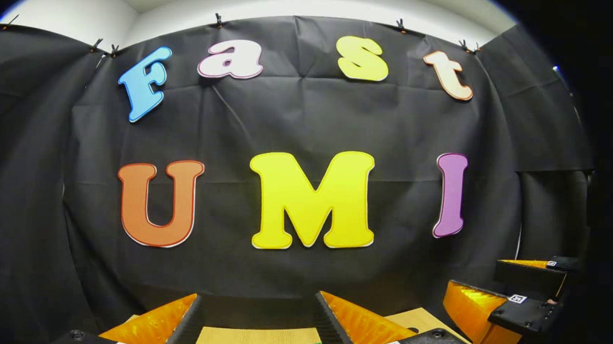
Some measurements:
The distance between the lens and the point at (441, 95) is 0.80 metres.
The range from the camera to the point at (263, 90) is 0.73 metres.
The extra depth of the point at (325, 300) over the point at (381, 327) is 0.04 metres.
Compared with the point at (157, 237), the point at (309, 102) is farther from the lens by 0.16 metres.
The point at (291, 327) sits 0.59 metres from the camera.
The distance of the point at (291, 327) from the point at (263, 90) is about 0.92 metres.
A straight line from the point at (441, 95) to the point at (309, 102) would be 0.58 metres long.
